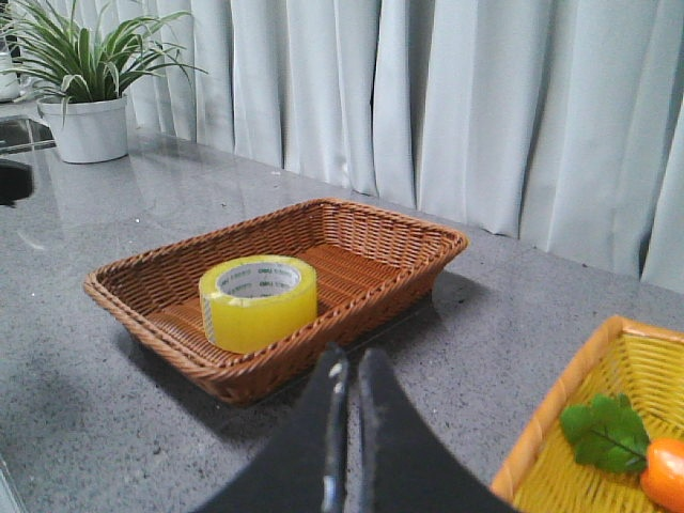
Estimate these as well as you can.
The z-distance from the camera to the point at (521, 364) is 47.1 centimeters.
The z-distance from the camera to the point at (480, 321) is 53.9 centimeters.
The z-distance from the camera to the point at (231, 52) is 109.4 centimeters.
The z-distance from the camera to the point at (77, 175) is 105.6 centimeters.
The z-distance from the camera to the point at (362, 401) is 9.0 centimeters.
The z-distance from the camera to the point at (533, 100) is 66.0 centimeters.
